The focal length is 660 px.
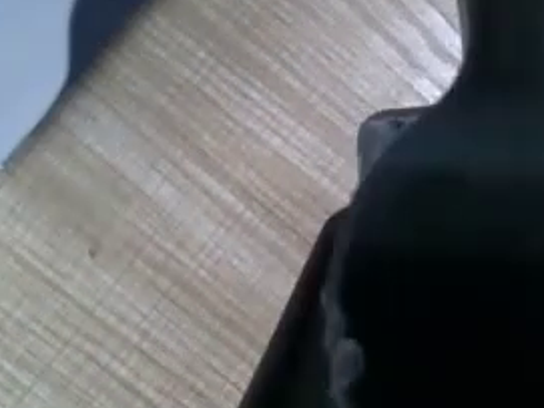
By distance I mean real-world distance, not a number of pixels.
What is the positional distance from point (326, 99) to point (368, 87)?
0.011 m

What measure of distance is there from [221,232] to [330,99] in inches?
1.73

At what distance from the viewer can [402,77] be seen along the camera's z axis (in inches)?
6.72

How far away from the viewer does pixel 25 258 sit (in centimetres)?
17.9

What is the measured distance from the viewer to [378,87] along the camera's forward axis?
0.171m

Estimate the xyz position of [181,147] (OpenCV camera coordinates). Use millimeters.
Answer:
(-21, -14, 175)

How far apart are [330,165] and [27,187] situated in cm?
7.5

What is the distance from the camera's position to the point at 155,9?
173 millimetres

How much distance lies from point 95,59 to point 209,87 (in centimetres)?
2.6

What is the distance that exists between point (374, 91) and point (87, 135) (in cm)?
7.2

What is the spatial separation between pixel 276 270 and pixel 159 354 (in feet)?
0.121

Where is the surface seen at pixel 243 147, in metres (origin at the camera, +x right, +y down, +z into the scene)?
(-0.006, -0.014, 0.174)

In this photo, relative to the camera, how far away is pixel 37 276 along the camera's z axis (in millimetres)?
178

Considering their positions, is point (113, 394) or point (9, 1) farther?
point (113, 394)

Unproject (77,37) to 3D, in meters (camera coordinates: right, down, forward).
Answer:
(-0.039, -0.035, 0.152)

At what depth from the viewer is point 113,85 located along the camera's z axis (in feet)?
0.578

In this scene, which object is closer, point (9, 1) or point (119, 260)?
point (9, 1)

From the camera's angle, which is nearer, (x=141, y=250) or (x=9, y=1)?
(x=9, y=1)

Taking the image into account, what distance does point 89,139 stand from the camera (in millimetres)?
177

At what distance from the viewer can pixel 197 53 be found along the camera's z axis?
17.5cm

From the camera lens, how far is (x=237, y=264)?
0.572 ft
